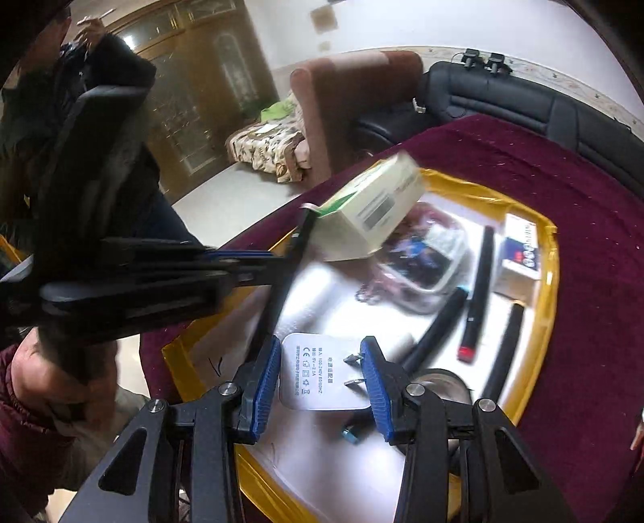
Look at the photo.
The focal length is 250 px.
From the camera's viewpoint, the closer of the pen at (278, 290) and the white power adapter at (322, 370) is the white power adapter.
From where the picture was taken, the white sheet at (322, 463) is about 13.0 cm away.
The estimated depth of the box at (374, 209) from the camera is 17.3 cm.
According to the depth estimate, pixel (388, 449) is 12.7 cm from the camera.
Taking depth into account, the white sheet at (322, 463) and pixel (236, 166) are 291.2 cm apart.
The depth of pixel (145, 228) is 59.0 cm.
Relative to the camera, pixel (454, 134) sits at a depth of 37.1 cm.
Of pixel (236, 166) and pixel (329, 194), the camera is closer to pixel (329, 194).
